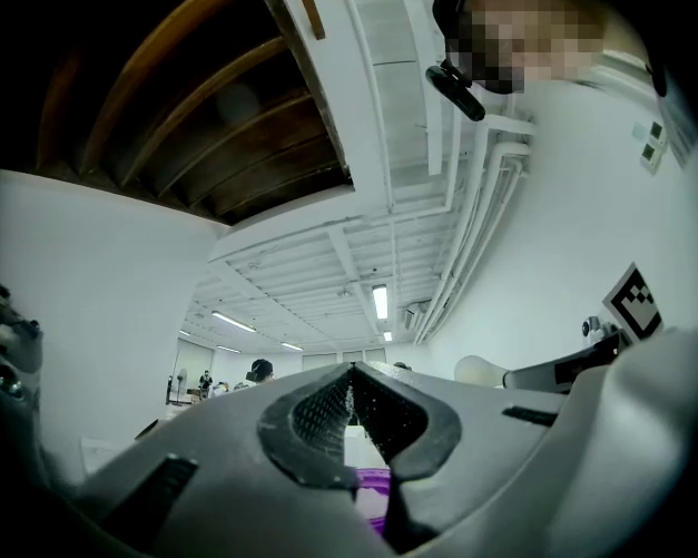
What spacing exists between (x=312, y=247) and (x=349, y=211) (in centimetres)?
82.0

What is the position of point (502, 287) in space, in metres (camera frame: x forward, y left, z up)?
(1.465, -1.687, -0.097)

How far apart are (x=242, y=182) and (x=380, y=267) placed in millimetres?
1915

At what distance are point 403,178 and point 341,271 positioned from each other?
1.493 meters

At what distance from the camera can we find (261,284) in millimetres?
2592

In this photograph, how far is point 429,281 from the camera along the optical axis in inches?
107.70

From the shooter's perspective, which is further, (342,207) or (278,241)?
(278,241)

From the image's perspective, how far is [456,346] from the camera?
2.868m

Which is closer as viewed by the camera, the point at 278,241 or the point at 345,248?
the point at 278,241

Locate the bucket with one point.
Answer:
(374, 501)

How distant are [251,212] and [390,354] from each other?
4.887 metres

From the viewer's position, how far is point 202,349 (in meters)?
4.114

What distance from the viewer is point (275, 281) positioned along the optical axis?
2.534m

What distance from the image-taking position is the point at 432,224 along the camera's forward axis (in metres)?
1.724

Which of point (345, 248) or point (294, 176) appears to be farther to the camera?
point (345, 248)

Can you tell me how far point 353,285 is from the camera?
229.6 cm

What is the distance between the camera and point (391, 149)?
1.099 metres

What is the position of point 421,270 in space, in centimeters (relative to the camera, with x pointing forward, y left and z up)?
(246.4, -111.3, 13.8)
